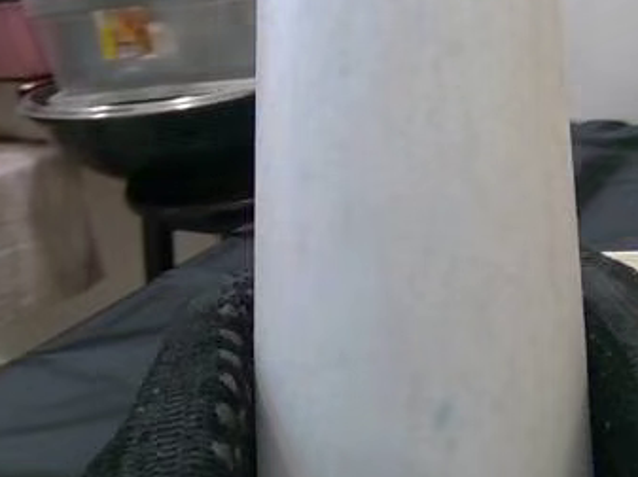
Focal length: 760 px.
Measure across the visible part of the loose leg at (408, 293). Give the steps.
Physical span: about 3.1 cm
Opposite edges: (257, 296), (580, 291)
Span in pixels = sqrt((580 - 257)^2 + (296 - 291)^2) = 323 px
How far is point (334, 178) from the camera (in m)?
0.07
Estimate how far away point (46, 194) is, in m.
1.03
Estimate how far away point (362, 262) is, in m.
0.07
